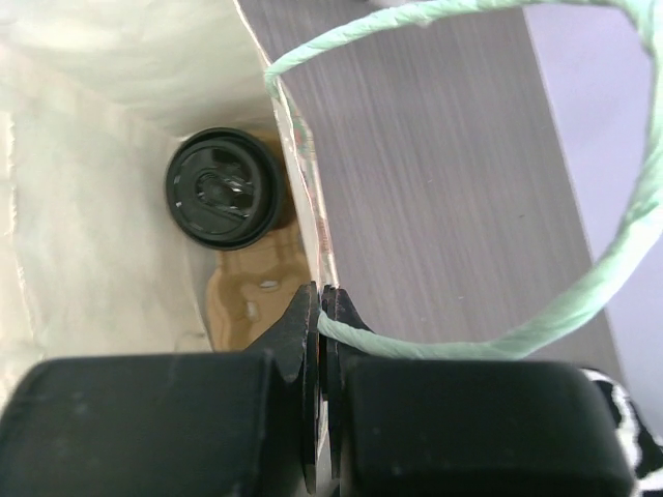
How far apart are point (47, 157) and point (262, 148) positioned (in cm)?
12.5

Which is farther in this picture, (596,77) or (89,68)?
(596,77)

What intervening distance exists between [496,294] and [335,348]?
507 mm

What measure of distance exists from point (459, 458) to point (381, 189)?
1.549 ft

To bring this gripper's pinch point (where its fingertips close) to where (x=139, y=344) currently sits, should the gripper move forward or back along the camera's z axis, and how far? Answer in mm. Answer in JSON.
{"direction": "forward", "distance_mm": 102}

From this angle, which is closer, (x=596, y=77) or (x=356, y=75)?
(x=356, y=75)

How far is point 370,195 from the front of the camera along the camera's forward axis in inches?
19.06

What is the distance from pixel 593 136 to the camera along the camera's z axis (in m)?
0.58

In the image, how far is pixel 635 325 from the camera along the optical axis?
0.60 metres

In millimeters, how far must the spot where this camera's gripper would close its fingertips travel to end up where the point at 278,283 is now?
204

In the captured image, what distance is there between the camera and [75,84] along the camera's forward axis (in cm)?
22.7

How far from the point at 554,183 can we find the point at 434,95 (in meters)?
0.24

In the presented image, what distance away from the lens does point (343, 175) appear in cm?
47.3

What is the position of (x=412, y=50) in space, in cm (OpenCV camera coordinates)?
(10.5, -26.1, 53.1)

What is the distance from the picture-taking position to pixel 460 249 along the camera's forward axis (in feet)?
1.73

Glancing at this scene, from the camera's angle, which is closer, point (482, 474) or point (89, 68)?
point (482, 474)

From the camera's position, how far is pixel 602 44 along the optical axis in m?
0.54

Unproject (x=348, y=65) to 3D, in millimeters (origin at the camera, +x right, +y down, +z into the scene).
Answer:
(19, -221, 491)

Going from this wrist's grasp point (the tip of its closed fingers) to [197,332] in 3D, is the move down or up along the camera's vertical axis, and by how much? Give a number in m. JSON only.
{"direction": "down", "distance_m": 0.048}

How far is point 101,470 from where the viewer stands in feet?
0.10

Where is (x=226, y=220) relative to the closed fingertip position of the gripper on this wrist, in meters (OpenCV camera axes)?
(-0.073, -0.038, 0.137)

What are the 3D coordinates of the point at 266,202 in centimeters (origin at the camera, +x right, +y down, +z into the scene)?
(-4.6, -3.2, 28.3)

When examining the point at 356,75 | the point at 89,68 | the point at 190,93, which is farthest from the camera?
the point at 356,75

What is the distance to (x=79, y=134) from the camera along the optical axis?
22.7cm

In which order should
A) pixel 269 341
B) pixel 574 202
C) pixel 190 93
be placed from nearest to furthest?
pixel 269 341 < pixel 190 93 < pixel 574 202

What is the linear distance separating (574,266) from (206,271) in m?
0.54

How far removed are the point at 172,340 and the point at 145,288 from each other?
0.04 meters
